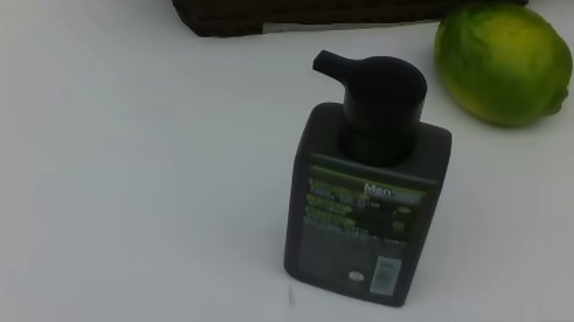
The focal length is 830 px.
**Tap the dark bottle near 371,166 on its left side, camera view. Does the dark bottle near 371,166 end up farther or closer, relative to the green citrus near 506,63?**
Closer

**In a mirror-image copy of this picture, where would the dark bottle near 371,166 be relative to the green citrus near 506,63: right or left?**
Right

